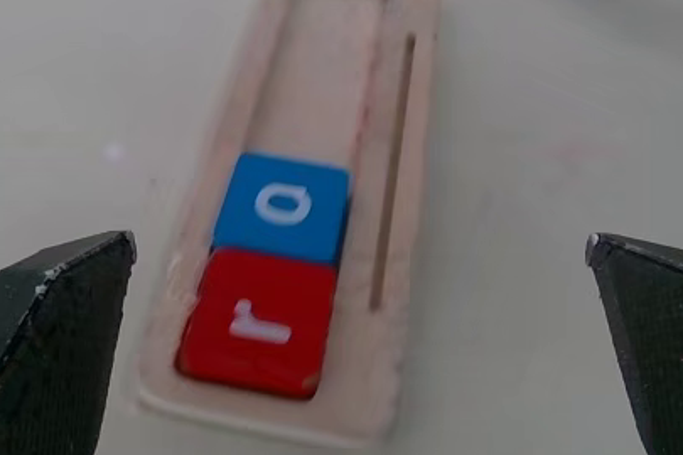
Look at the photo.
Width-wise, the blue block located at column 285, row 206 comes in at 3.0 centimetres.
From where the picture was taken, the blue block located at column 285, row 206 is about 16.3 centimetres away.
